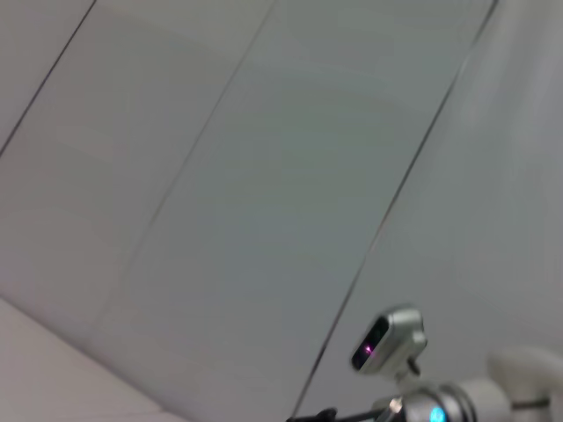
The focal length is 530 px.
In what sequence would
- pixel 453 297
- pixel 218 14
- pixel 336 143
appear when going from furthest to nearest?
pixel 218 14, pixel 336 143, pixel 453 297

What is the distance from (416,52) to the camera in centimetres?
91.7

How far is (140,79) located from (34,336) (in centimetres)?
51.1

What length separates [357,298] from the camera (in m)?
0.830

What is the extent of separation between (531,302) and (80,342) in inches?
28.74

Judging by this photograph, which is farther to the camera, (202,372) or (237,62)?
(237,62)

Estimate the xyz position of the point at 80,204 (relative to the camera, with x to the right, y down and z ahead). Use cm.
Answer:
(-36.7, -1.9, 101.5)

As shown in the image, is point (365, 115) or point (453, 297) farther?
point (365, 115)

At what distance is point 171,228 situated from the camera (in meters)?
0.951

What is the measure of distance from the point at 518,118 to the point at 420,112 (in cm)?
14.7

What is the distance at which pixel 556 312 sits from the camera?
755 millimetres

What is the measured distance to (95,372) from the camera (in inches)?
34.05

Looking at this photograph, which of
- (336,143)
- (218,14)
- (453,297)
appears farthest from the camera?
(218,14)

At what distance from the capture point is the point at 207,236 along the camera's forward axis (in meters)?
0.927

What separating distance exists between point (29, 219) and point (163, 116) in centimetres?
32.5

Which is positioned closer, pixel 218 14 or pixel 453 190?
pixel 453 190

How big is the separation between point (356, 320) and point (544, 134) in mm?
405

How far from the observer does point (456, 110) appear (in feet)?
2.859

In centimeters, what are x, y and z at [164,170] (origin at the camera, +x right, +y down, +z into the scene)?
(-20.3, -8.2, 98.5)

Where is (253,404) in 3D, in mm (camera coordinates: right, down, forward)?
(-33, 294, 830)

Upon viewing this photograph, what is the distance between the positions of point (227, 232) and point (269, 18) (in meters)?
0.417

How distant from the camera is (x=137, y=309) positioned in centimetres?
92.7

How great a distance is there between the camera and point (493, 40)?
2.915 feet
